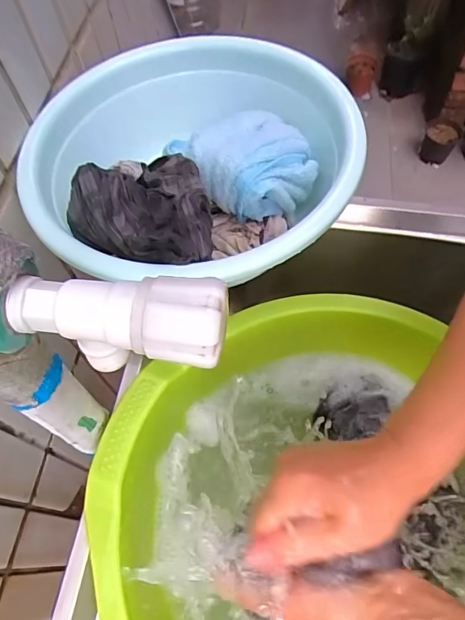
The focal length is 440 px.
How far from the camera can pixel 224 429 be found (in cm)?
38.4

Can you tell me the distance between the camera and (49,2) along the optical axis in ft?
1.58

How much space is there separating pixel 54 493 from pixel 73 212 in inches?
18.57

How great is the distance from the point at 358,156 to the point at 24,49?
355 mm

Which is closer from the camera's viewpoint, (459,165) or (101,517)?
(101,517)

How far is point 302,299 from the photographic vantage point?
450 millimetres

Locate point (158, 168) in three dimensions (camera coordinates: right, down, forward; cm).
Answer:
(-6.5, -12.6, 39.3)

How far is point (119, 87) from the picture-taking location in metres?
0.52

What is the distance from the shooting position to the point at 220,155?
0.40 metres

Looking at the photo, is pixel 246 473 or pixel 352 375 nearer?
pixel 246 473

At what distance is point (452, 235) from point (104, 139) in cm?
45.8

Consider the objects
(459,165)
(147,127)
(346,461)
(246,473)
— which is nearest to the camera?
(346,461)

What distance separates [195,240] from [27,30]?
0.965ft

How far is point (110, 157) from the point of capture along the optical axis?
631mm

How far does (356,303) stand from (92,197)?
268 millimetres

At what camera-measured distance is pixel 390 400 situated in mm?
501

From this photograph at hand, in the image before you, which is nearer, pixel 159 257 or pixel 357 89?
pixel 159 257

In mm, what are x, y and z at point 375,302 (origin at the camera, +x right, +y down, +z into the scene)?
(144, -7, 444)

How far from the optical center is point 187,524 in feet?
1.12

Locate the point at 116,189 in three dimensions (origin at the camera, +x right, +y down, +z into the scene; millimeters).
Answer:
(-100, -103, 381)

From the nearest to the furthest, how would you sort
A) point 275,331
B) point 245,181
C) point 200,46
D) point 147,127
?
point 245,181
point 275,331
point 200,46
point 147,127

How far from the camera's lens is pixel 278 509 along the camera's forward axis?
0.29 m

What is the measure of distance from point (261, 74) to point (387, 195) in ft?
3.86
